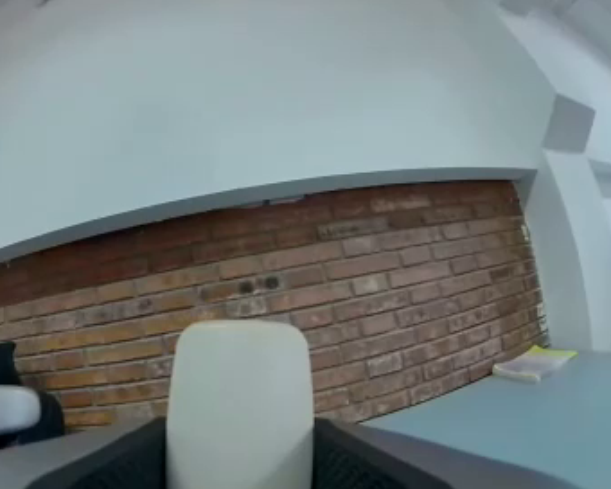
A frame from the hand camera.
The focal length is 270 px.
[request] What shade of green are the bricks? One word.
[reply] Brown
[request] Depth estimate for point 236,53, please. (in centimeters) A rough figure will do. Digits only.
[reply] 76
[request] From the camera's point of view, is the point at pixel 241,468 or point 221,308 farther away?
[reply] point 221,308
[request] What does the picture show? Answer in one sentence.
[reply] A rounded pale gripper part is in front of a brick wall, with a white surface above and a pale tabletop holding a yellow-and-white item on the right.
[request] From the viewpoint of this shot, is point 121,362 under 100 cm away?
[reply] Yes.
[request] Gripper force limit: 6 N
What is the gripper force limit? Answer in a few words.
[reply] 6 N
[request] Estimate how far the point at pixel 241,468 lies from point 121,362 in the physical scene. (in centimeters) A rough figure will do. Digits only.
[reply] 74
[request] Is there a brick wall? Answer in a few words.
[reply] Yes, there is.
